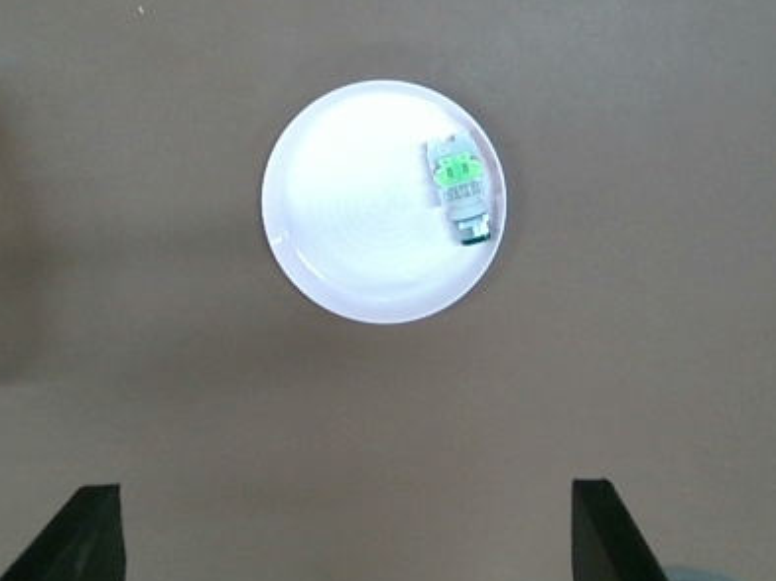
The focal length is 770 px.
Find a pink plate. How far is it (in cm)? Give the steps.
Position in the image: (355, 235)
Edge pixels: (260, 201), (507, 201)
Span in the image = 507 - 260 = 247 px
True span ≈ 18.6 cm
Depth = focal length · true span / span in the image = 770 · 18.6 / 247 = 58.0 cm
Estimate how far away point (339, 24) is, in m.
0.57
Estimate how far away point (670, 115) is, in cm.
57.4
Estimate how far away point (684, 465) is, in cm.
61.1
